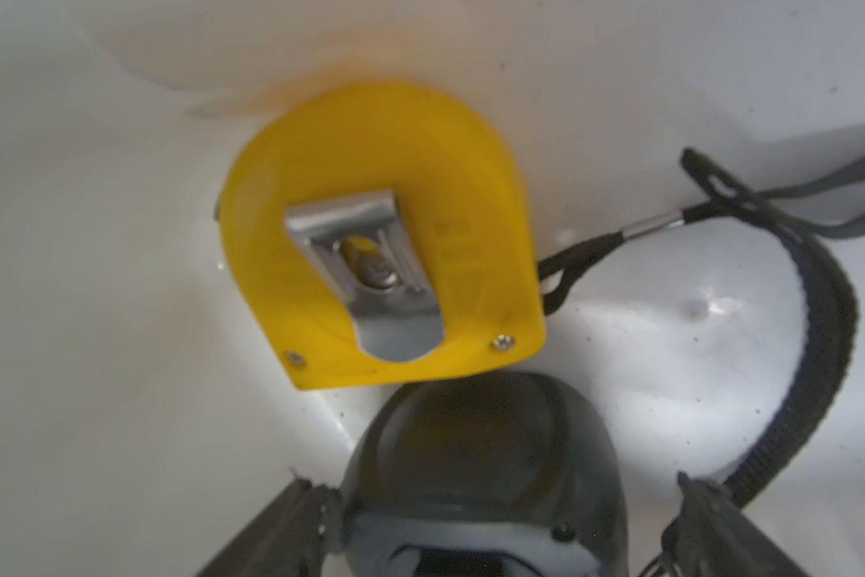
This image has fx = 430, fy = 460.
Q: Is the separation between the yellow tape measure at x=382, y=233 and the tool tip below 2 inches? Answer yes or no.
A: No
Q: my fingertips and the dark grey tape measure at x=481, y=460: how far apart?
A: 0.4 inches
